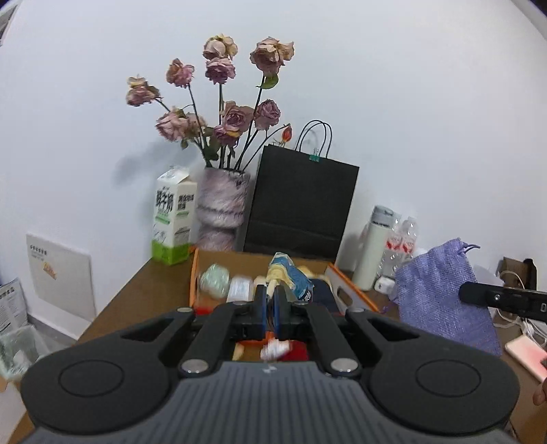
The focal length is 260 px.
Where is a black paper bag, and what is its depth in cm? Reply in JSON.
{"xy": [301, 205], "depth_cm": 65.4}
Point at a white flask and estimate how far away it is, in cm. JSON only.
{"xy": [374, 249], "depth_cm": 64.6}
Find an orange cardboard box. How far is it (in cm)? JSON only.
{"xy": [352, 290], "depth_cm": 50.8}
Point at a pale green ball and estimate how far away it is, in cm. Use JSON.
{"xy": [215, 280], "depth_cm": 47.5}
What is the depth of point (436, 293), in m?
0.207
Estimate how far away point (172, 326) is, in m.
0.079
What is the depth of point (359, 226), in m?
0.785
